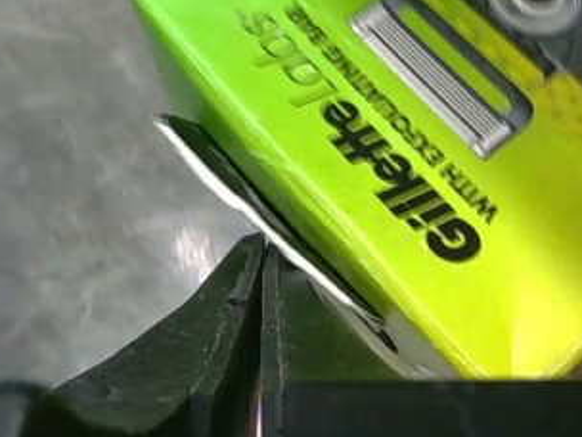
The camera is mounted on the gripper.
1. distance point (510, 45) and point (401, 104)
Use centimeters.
Approximately 2.5 centimeters
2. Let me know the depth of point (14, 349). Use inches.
Approximately 15.1 inches
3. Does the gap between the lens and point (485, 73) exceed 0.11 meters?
Yes
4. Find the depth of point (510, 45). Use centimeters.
Approximately 14.2 centimeters
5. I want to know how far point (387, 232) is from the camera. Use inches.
Approximately 5.1 inches
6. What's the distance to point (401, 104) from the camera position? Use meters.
Approximately 0.138 meters
